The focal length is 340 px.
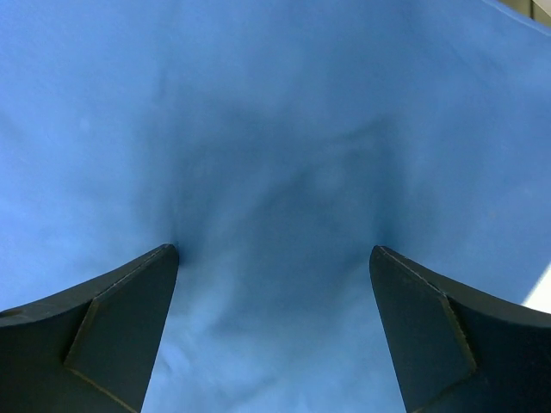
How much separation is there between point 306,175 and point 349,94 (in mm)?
38

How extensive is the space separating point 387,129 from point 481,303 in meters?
0.084

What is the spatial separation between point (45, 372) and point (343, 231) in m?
0.118

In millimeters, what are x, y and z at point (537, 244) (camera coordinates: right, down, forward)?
(125, 19, 158)

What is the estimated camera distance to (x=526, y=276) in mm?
162

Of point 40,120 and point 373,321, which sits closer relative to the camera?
point 40,120

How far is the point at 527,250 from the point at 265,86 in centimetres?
14.4

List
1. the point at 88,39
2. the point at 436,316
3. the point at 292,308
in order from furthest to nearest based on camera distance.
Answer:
the point at 292,308 → the point at 88,39 → the point at 436,316

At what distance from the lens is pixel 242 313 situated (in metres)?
0.160

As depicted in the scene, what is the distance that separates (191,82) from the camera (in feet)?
0.441

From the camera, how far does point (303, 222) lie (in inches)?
5.94

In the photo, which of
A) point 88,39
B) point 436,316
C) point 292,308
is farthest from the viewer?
point 292,308

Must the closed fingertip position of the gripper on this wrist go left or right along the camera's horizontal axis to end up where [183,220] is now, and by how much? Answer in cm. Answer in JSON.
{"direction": "left", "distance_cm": 3.6}

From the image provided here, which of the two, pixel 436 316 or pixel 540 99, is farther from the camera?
pixel 540 99

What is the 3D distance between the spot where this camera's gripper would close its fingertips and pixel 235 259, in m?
0.016

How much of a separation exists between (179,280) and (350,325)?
85mm

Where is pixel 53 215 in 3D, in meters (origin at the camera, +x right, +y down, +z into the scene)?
(-0.095, 0.004, 0.145)

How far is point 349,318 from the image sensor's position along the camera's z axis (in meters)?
0.165

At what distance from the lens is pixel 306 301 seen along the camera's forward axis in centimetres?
16.1

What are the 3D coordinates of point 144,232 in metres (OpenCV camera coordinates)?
(-0.057, 0.012, 0.148)

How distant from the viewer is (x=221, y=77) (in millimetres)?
135

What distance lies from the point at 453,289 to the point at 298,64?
99 millimetres

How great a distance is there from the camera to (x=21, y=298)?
153 millimetres

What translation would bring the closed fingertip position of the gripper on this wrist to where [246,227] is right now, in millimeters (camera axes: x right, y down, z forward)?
(-9, -9, 1)

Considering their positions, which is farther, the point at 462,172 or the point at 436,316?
the point at 462,172

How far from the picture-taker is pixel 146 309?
0.379 ft

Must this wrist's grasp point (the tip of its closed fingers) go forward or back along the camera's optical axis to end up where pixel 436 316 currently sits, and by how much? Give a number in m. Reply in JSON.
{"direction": "back", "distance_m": 0.063}
